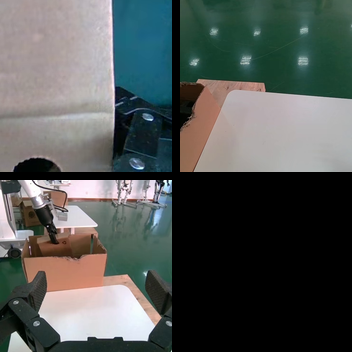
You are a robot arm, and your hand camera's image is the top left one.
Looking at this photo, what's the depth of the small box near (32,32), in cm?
Approximately 11.7cm
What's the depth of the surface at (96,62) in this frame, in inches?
Approximately 4.9in
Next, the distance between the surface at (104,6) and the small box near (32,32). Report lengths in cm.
Approximately 2.8cm
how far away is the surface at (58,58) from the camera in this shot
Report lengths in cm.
Approximately 12.2cm
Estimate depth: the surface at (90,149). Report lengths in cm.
Approximately 13.6cm
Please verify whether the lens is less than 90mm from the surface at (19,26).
No
